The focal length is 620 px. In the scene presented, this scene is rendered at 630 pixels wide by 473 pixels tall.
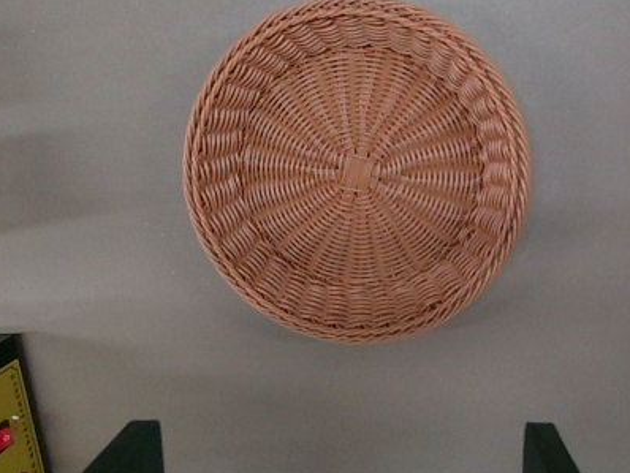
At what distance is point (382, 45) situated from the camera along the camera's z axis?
52.1 cm

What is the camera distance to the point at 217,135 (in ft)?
1.781

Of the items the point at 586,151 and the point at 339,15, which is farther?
the point at 586,151

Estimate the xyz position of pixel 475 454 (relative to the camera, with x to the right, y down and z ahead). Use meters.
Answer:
(0.163, 0.222, 0.607)

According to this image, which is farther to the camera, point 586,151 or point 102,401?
point 102,401

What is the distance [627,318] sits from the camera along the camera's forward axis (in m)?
0.551

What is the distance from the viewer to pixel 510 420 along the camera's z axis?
0.593 m

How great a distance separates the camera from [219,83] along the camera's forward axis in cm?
51.6

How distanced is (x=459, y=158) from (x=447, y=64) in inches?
3.32

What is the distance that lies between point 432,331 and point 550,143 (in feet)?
0.685

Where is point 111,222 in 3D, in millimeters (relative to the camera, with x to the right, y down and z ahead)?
(-194, -14, 620)

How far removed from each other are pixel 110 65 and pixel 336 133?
0.218m

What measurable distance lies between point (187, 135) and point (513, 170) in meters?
0.273

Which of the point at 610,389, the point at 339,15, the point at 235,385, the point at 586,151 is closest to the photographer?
the point at 339,15

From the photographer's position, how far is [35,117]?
61.0 cm

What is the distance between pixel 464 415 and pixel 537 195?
23.1cm

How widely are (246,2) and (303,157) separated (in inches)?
5.69

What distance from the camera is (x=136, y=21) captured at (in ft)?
1.881

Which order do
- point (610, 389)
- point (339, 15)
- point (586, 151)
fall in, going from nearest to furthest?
point (339, 15), point (586, 151), point (610, 389)

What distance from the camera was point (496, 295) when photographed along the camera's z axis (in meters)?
0.568

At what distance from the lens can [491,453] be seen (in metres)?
0.604

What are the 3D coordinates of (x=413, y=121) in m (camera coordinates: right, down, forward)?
(0.088, -0.102, 0.536)

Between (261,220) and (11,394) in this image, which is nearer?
(261,220)
